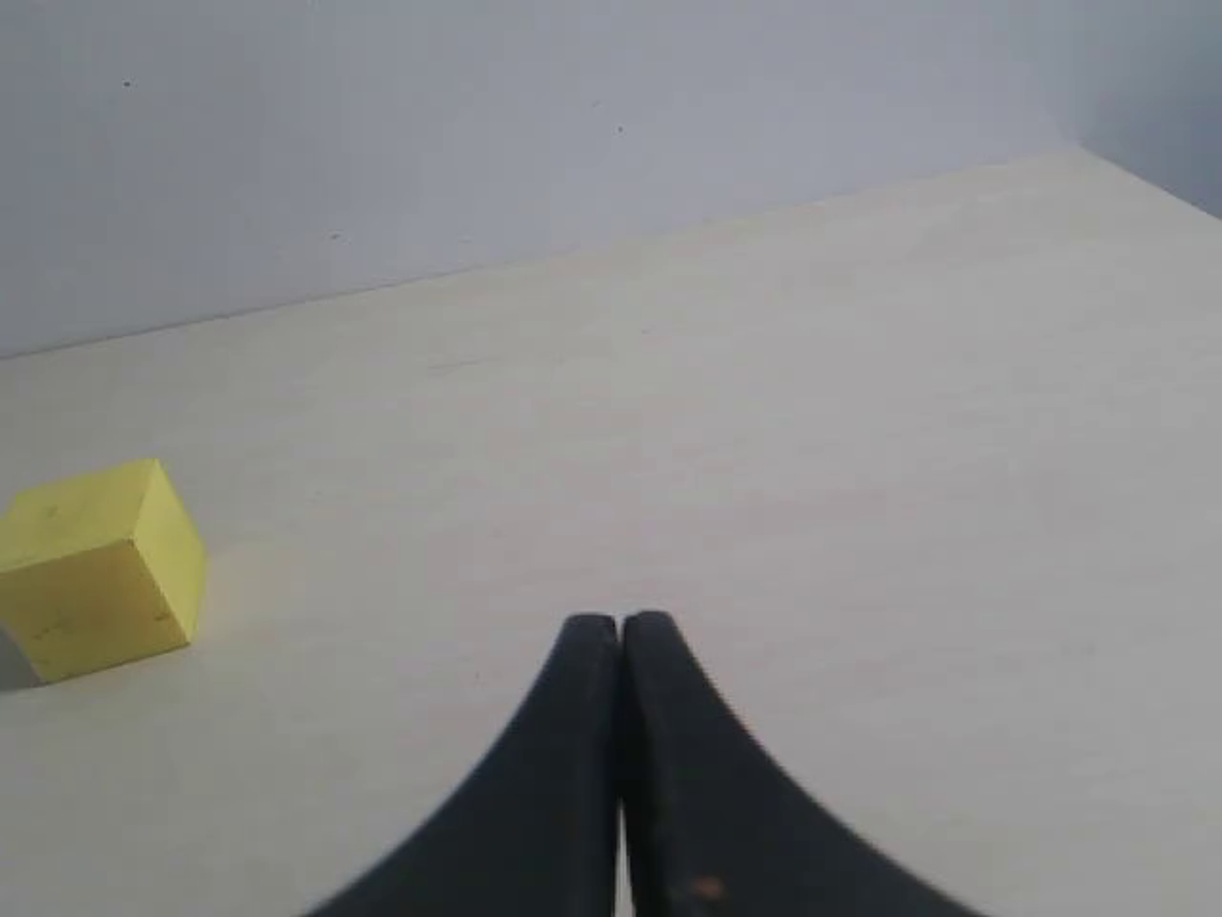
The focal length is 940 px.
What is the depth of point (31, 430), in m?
0.58
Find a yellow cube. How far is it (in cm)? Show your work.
Position in the image: (100, 549)
Endpoints: (73, 479), (122, 662)
Span in pixels = √((122 - 73)² + (662 - 479)²) = 189 px
Real span ≈ 8.0 cm
Distance = focal length · real span / span in pixels = 940 · 8.0 / 189 = 39.8 cm
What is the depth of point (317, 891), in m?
0.30
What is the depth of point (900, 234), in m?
0.64
